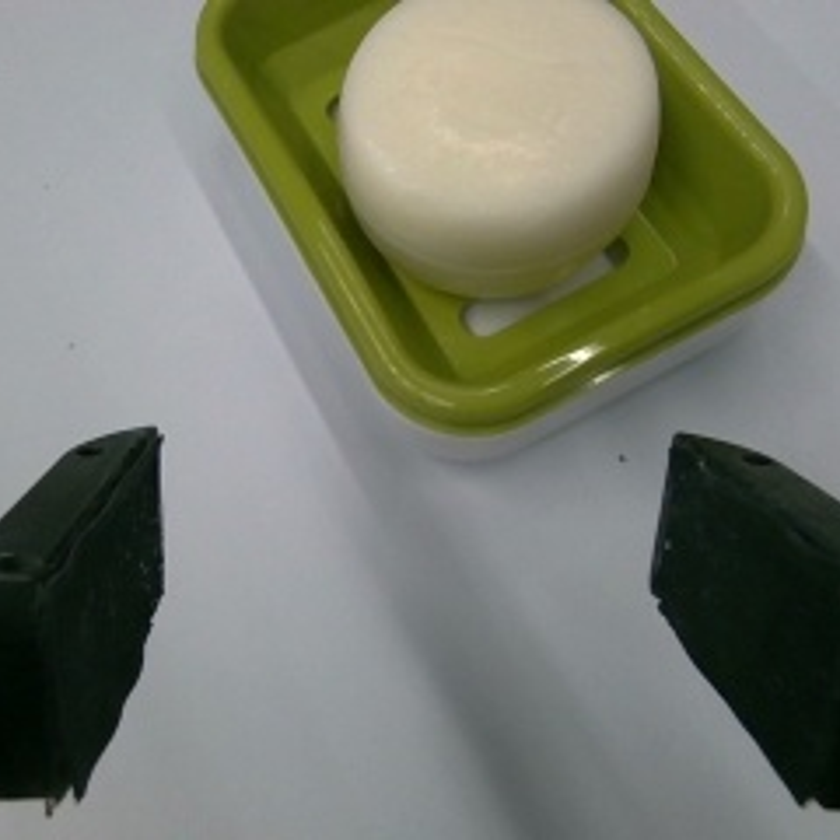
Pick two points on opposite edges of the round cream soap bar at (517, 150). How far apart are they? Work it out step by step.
True span: about 6.2 cm
Opposite edges: (341, 150), (656, 150)
Span in pixels = 656 - 341 = 315 px
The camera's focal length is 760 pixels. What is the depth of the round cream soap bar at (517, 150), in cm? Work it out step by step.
Distance = focal length * true span / span in pixels = 760 * 6.2 / 315 = 15.0 cm
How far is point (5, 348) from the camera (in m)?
0.200
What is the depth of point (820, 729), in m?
0.069
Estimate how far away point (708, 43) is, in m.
0.199
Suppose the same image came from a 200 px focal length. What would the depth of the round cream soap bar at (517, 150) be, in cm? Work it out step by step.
Distance = focal length * true span / span in pixels = 200 * 6.2 / 315 = 3.9 cm
